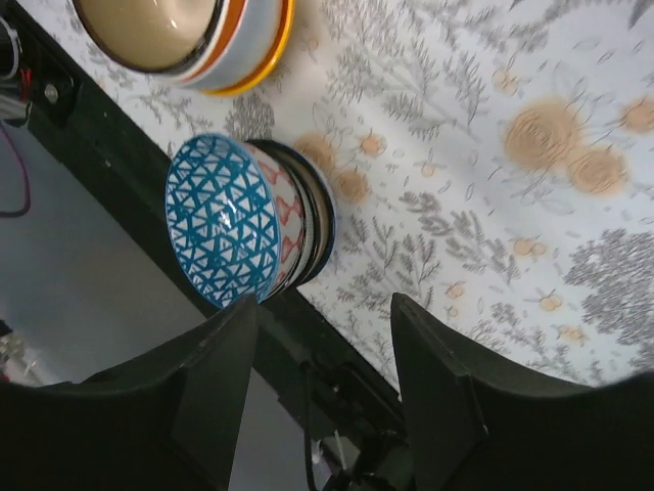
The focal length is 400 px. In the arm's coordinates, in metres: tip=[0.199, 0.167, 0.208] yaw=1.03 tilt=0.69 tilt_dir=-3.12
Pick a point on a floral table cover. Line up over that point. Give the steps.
Floral table cover: pixel (477, 132)
Spot straight below the gripper: (423, 210)
Offset right in the picture ~ 0.035 m
Offset up in the picture ~ 0.058 m
Picture right, in the arm's axes = (cos(yaw), sin(yaw)) = (cos(1.03), sin(1.03)) = (0.515, 0.857)
Picture up, in the arm's axes = (-sin(yaw), cos(yaw)) = (-0.857, 0.515)
Move = offset right * picture right + offset up * picture up = 0.035 * (0.515, 0.857) + 0.058 * (-0.857, 0.515) = (-0.032, 0.060) m
Goal = tip + move = (0.199, 0.167) + (-0.032, 0.060) = (0.167, 0.227) m
Length of the move = sqrt((-0.032)**2 + 0.060**2) = 0.068 m
Lined up already (within 0.02 m)? 0.068 >= 0.02, so no
